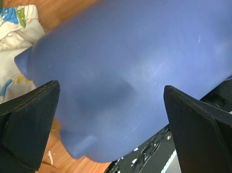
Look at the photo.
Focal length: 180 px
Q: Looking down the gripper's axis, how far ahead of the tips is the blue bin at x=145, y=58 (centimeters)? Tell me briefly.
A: The approach-axis offset between the TCP and the blue bin at x=145, y=58 is 4.2 centimeters.
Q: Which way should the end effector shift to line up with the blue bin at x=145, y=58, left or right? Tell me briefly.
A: In this image, the blue bin at x=145, y=58 sits on the gripper's right.
